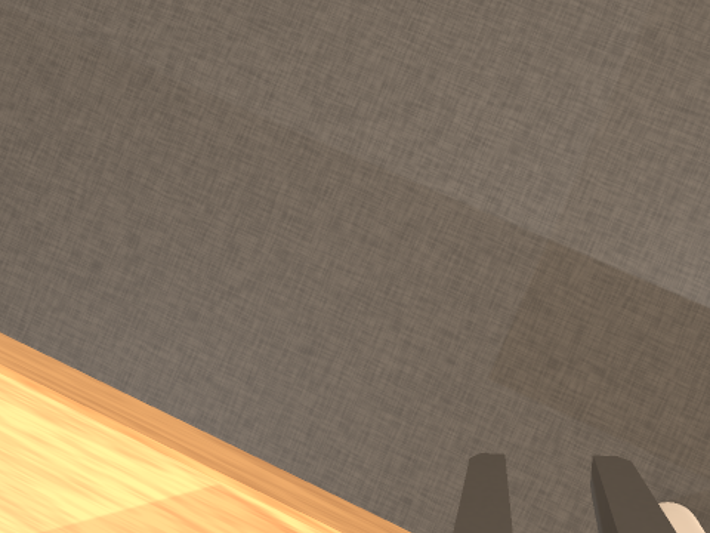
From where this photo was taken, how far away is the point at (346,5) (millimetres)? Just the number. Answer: 1210
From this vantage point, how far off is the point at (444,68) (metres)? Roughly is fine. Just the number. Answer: 1.18
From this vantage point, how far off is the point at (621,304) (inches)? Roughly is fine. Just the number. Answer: 44
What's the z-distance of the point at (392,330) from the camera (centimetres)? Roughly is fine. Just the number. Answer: 120
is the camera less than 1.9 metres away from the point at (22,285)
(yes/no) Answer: yes
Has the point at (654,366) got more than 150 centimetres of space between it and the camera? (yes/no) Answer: no
